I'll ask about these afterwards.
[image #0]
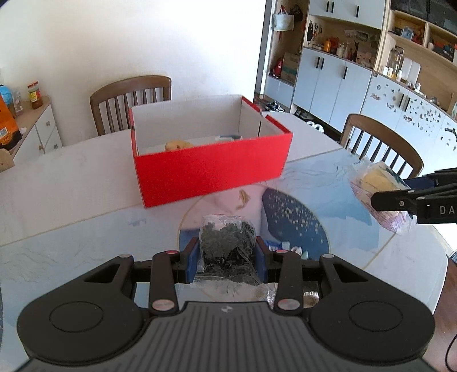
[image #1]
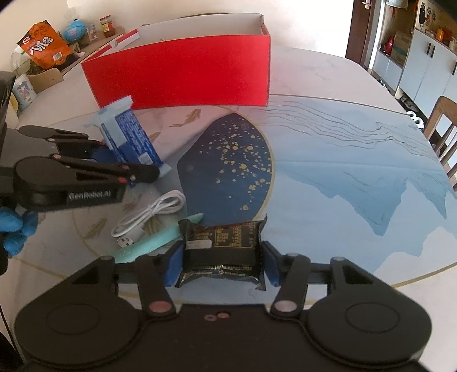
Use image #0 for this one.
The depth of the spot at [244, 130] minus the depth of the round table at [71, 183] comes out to sixteen centimetres.
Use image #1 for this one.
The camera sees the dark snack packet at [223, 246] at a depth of thirteen centimetres.
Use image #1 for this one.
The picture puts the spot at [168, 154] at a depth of twenty-four centimetres.
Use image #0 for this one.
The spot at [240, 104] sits fifty-one centimetres from the camera.
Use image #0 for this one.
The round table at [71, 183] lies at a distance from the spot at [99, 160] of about nine centimetres.
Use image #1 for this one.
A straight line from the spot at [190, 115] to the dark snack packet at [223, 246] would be twenty-one centimetres long.
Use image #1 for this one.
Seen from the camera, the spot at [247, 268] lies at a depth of twelve centimetres.
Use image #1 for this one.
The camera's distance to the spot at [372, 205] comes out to eighteen centimetres.
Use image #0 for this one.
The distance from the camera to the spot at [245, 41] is one hundred eight centimetres.
